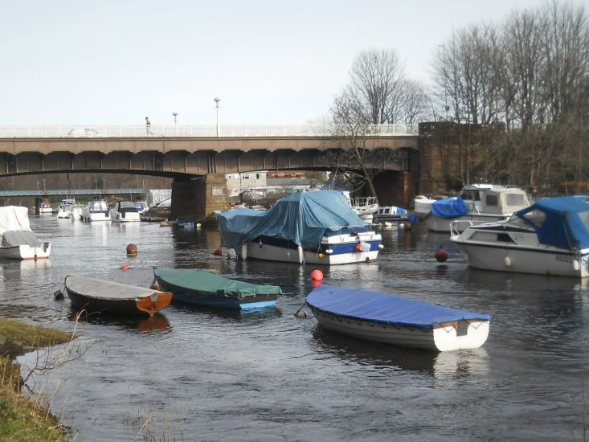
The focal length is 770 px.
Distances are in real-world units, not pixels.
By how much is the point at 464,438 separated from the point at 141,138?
213 feet

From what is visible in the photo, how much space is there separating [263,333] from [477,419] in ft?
32.6

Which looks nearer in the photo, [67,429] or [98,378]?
[67,429]

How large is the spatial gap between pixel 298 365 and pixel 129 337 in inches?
250

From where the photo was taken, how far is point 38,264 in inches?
1839

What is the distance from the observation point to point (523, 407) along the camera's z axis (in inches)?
656

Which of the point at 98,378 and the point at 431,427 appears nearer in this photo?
the point at 431,427

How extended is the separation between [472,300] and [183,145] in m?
52.2

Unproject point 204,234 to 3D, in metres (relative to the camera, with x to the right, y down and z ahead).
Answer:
(-8.49, 1.25, 72.04)

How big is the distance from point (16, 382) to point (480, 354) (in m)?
12.1

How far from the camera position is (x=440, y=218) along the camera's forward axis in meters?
63.8

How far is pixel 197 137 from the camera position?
77678mm

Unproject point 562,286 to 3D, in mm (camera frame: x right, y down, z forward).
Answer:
(11307, 2762, 32801)

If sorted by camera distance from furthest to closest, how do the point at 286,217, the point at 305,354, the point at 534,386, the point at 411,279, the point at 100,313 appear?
the point at 286,217 > the point at 411,279 > the point at 100,313 > the point at 305,354 > the point at 534,386

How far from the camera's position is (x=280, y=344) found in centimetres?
2299

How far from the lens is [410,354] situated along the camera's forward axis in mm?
21294

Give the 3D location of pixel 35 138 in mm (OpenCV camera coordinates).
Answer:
(-24197, -7706, 70875)

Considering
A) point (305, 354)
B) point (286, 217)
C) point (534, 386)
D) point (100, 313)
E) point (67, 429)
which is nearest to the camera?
point (67, 429)

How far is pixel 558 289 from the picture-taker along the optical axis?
105 ft

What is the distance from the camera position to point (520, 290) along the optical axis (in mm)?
32226

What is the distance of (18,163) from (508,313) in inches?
2298

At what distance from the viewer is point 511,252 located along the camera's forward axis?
36.5m

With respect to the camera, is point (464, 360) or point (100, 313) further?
point (100, 313)
